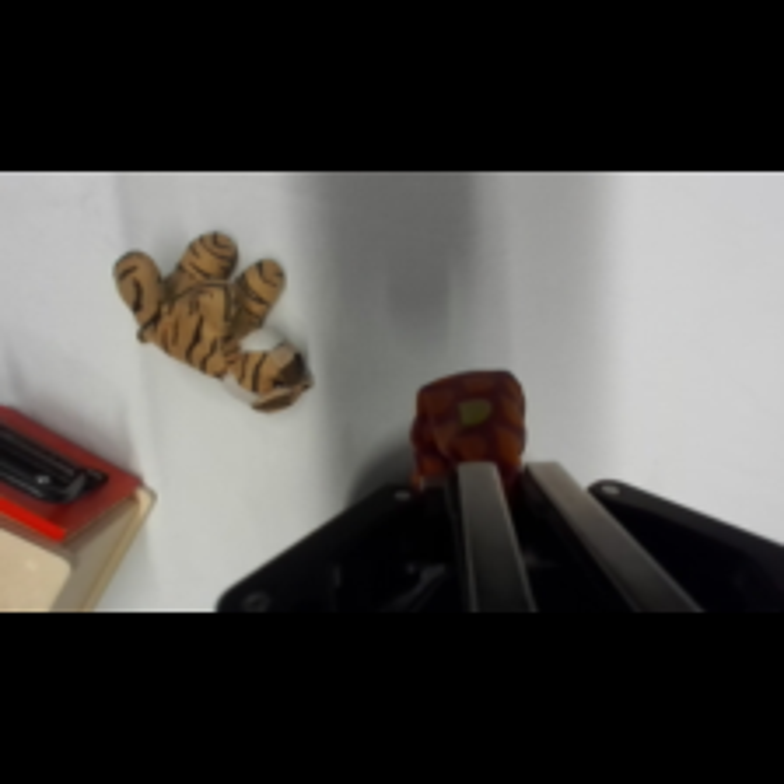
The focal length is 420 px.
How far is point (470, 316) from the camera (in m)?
0.340
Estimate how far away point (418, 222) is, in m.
0.327
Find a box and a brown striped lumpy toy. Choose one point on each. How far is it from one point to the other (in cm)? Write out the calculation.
Box: pixel (54, 516), depth ≈ 25.9 cm
Brown striped lumpy toy: pixel (211, 320), depth ≈ 27.0 cm
Offset across the image ≈ 15.3 cm
Depth offset = 27.0 − 25.9 = 1.1 cm
Distance = √(offset across the image² + depth offset²) = √(15.3² + 1.1²) = 15.3 cm
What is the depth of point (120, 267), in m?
0.252
